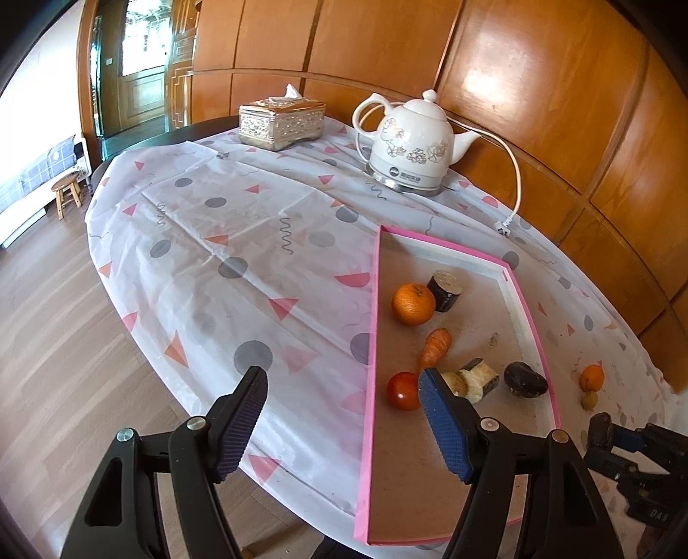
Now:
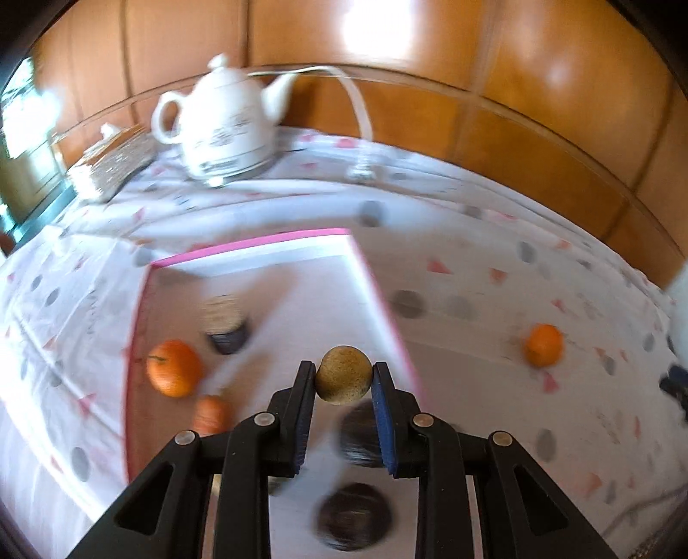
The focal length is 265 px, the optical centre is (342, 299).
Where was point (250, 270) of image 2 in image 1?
[443, 264]
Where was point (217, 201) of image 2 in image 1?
[405, 202]
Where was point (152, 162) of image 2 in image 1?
[319, 139]
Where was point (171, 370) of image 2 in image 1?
[422, 303]
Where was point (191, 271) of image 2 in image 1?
[403, 245]
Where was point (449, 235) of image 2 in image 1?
[548, 293]
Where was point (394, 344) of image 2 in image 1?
[533, 336]
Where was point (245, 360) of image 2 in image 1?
[447, 318]
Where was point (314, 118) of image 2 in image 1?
[469, 171]
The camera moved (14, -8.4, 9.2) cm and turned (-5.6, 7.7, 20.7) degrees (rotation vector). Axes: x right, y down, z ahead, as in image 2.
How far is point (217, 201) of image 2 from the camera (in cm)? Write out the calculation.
In image 1: (405, 202)
Lens distortion: too large to triangulate
Estimated depth: about 28.9 cm
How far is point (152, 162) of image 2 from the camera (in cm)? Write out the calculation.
In image 1: (319, 139)
Lens distortion: too large to triangulate
Estimated depth: about 39.7 cm
